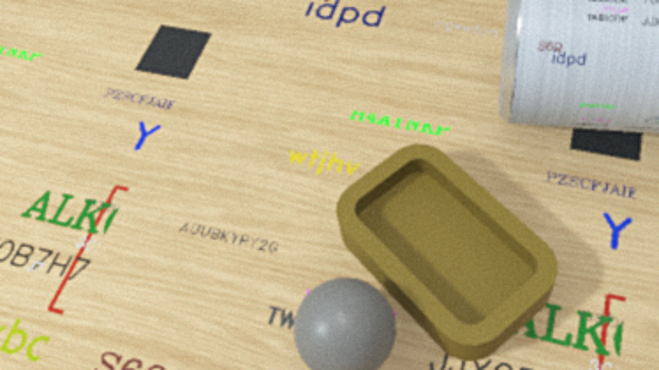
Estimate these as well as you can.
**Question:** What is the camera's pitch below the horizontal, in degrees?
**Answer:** Around 57 degrees

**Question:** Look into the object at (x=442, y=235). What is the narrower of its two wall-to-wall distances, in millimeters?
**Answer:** Around 45 mm

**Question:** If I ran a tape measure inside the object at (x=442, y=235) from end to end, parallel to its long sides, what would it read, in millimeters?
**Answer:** Around 80 mm

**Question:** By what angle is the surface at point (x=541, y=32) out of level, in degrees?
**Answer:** Around 31 degrees

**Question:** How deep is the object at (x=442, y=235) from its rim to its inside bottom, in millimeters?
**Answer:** Around 12 mm

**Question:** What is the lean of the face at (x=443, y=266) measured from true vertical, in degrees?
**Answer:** Around 90 degrees

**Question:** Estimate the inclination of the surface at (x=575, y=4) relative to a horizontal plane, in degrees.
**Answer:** Around 8 degrees

